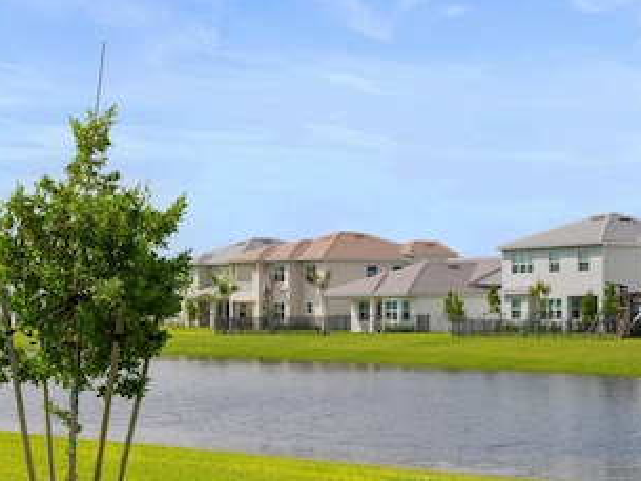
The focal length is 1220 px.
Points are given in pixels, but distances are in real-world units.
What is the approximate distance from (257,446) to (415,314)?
185 feet

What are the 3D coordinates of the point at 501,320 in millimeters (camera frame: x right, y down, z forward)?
(10172, 4506, 68477)

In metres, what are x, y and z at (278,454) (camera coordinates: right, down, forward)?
(-0.72, 3.68, 20.72)

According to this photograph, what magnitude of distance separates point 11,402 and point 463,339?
1345 inches

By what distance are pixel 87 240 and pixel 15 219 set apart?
2.86 ft

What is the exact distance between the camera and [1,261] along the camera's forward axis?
13.0 metres

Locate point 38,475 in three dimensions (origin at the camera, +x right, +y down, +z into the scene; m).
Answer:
(-3.52, 2.94, 15.02)

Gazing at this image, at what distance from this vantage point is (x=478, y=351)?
171 ft

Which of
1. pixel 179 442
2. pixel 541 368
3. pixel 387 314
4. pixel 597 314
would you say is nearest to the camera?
pixel 179 442

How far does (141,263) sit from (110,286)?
41 centimetres

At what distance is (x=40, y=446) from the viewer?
1854 cm

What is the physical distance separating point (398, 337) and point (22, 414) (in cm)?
5691

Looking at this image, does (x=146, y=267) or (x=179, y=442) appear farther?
(x=179, y=442)

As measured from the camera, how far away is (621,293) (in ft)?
214

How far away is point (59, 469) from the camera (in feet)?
53.4

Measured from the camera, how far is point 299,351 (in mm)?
56834

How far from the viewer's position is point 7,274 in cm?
1297

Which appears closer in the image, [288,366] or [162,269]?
[162,269]

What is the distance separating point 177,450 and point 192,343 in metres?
46.7

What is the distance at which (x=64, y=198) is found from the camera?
13233 millimetres

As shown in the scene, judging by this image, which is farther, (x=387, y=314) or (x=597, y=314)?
(x=387, y=314)

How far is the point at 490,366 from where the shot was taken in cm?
4672

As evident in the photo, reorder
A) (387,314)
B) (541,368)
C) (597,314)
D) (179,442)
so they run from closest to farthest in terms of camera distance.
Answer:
(179,442) → (541,368) → (597,314) → (387,314)
